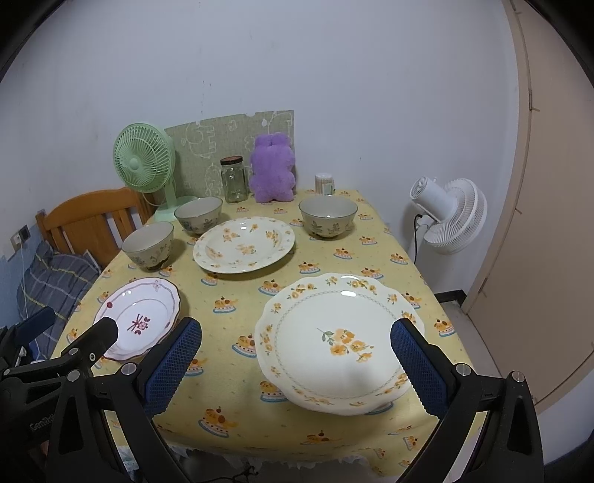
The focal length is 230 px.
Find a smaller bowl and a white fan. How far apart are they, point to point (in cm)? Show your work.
Smaller bowl: at (330, 210), depth ≈ 52.8 cm
White fan: at (454, 208), depth ≈ 61.1 cm
Difference in the image plane ≈ 44.5 cm
Depth difference = 61.1 - 52.8 = 8.3 cm
Total distance = √(difference in the image plane² + depth difference²) = √(44.5² + 8.3²) = 45.3 cm
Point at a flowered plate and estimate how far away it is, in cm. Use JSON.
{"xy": [322, 334], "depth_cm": 29.3}
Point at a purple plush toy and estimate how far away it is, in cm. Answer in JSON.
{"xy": [273, 158], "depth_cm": 63.3}
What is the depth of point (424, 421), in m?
0.18
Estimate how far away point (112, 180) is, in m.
0.68
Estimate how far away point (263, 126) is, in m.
0.65
